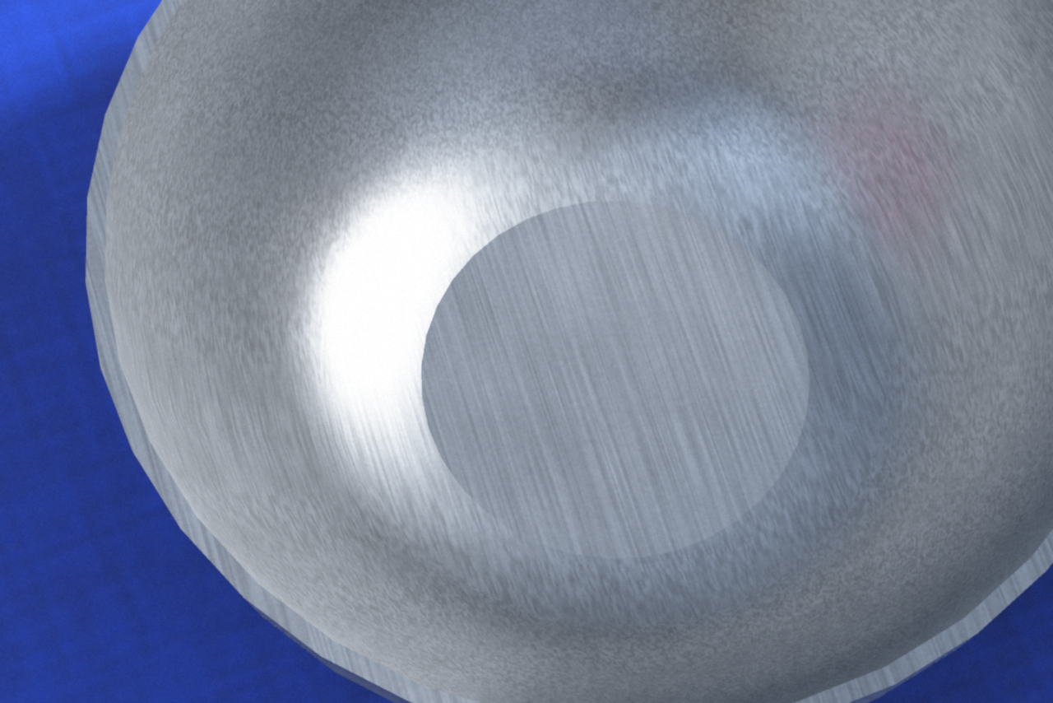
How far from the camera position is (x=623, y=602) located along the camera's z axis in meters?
0.53

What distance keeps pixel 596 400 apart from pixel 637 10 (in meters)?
0.07

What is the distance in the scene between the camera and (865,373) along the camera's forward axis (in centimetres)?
54.7

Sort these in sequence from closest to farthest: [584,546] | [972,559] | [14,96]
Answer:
[972,559] → [584,546] → [14,96]

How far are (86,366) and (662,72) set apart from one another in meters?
0.12

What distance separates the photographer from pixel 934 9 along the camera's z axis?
1.759ft

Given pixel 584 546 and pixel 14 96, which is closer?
pixel 584 546

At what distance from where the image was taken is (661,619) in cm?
52.8

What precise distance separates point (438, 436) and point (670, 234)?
5.6cm

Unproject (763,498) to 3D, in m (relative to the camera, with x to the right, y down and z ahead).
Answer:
(0.041, 0.025, 0.540)

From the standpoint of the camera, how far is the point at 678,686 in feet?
1.67

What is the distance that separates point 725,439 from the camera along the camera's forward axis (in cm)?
54.4

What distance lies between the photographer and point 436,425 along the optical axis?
54.5 centimetres

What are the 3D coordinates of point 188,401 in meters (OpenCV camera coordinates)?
(-0.055, 0.008, 0.512)

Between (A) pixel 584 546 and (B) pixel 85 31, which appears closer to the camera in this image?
(A) pixel 584 546

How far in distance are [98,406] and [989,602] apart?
16.8 centimetres

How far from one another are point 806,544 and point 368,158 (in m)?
0.10

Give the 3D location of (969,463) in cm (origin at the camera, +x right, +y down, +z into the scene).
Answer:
(7.4, 1.9, 52.4)

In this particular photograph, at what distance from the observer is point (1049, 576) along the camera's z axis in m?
0.54

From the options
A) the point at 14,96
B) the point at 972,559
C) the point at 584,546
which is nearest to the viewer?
the point at 972,559

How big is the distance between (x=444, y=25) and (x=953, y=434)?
11.4 cm

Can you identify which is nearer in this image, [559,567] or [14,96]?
[559,567]

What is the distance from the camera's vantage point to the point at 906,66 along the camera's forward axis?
54.4 centimetres
